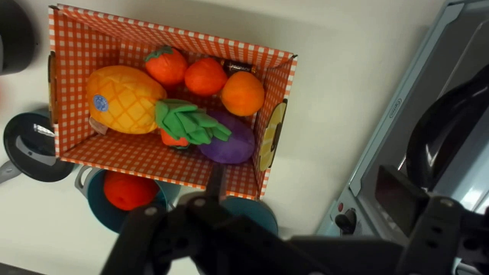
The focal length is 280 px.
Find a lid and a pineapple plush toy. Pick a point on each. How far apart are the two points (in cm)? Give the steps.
Lid: at (38, 152), depth ≈ 41.5 cm
Pineapple plush toy: at (124, 100), depth ≈ 32.4 cm
Offset in the image plane ≈ 17.8 cm
Depth offset = 41.5 - 32.4 = 9.1 cm
Straight-line distance = √(offset in the image plane² + depth offset²) = √(17.8² + 9.1²) = 20.0 cm
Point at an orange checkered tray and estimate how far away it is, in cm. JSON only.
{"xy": [172, 33], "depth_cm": 29.7}
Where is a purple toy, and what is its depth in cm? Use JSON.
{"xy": [233, 146], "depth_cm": 35.6}
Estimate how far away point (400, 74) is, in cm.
38.0
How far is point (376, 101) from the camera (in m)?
0.393
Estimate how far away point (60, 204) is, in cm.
49.4
